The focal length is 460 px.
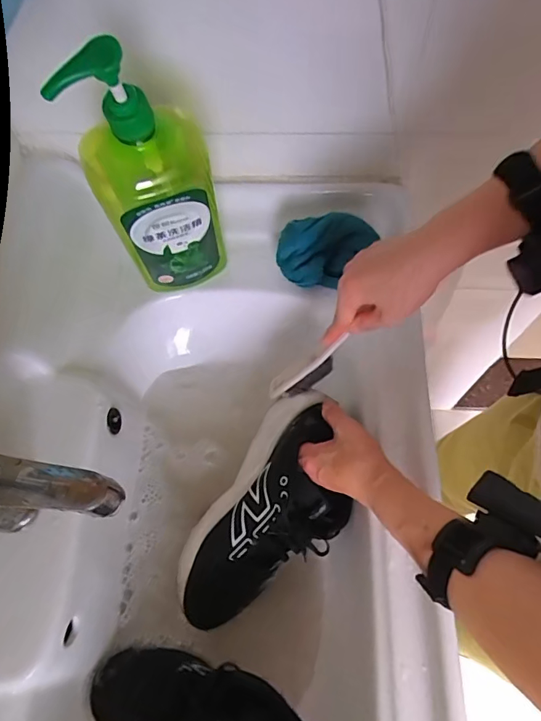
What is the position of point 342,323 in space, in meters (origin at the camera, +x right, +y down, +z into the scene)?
(0.072, -0.037, 0.463)

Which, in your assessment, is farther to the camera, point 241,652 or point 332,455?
point 241,652

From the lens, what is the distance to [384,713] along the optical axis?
0.390 metres

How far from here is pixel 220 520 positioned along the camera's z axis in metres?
0.504

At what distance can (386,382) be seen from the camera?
0.515 meters

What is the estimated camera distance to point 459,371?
1.208 metres

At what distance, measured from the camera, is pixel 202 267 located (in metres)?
0.554

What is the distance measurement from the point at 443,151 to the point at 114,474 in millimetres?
561

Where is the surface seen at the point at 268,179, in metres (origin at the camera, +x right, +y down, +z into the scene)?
(-0.003, -0.238, 0.607)

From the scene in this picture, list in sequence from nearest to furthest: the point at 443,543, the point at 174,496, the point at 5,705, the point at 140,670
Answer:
1. the point at 443,543
2. the point at 5,705
3. the point at 140,670
4. the point at 174,496

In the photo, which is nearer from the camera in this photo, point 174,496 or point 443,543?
point 443,543

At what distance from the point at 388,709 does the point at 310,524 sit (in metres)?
0.165

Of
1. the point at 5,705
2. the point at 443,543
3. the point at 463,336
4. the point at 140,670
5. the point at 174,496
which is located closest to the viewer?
the point at 443,543

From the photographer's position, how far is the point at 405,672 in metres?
0.393

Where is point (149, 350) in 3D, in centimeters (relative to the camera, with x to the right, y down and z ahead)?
(-15.9, -1.3, 60.8)

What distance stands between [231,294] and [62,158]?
26.6cm

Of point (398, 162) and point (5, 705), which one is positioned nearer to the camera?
point (5, 705)

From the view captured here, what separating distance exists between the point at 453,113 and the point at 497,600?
1.625 feet

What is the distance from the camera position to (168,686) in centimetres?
42.3

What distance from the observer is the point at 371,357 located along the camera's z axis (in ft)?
1.699

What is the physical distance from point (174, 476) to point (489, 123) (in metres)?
0.557

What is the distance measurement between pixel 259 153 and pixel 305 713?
61.6 centimetres

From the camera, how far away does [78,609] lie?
1.478 ft
